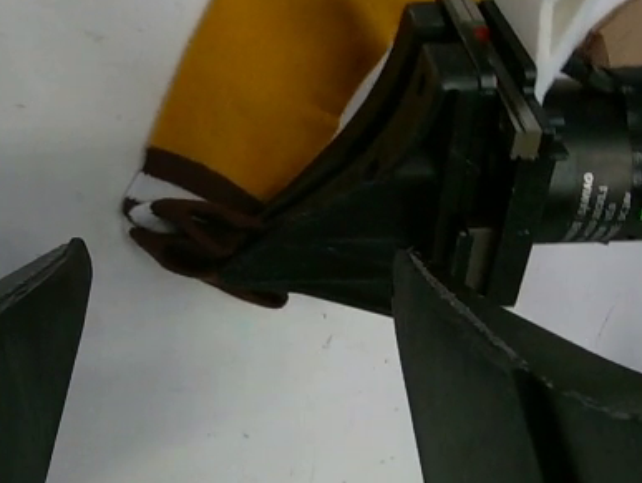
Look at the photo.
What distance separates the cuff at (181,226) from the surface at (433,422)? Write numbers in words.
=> Thirteen centimetres.
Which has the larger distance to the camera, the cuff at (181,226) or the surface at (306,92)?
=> The surface at (306,92).
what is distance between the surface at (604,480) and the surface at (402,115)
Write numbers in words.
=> Fifteen centimetres.
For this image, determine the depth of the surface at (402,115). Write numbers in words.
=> Twenty centimetres.
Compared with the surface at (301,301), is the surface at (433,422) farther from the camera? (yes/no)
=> No.
